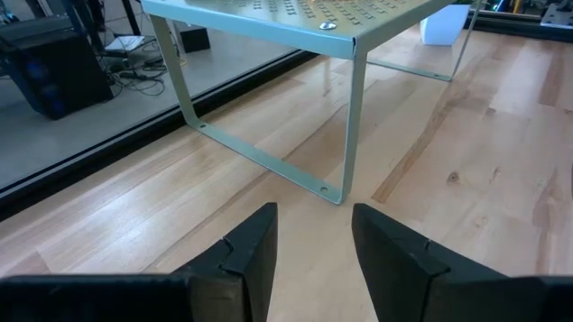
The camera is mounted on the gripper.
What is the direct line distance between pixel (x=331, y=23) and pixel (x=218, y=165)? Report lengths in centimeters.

Estimated: 17.1 centimeters.

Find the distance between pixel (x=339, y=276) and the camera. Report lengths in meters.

Somewhere near 0.193 meters.

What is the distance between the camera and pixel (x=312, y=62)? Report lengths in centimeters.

The depth is 48.2 centimeters.

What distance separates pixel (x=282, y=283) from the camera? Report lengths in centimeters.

It's about 19.1 centimeters away.

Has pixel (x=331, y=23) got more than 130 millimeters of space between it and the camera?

yes

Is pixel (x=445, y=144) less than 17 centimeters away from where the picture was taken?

no

